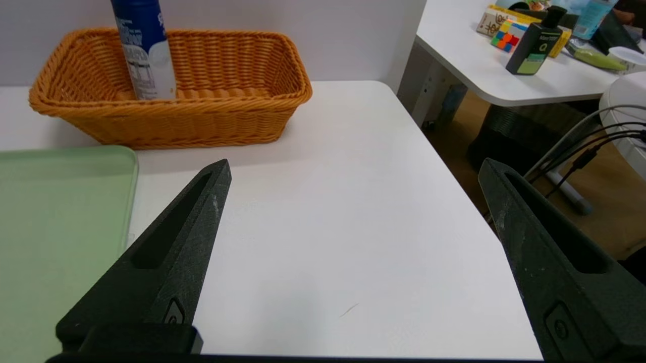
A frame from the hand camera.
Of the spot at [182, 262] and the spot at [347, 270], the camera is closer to the spot at [182, 262].
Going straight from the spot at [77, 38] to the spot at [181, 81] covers 13.1 centimetres.
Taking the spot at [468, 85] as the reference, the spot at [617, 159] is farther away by 121.1 centimetres.
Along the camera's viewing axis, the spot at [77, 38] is 41.9 centimetres out.
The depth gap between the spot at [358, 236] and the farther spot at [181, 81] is 13.1 centimetres.
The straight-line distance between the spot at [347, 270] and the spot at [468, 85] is 51.7 centimetres.
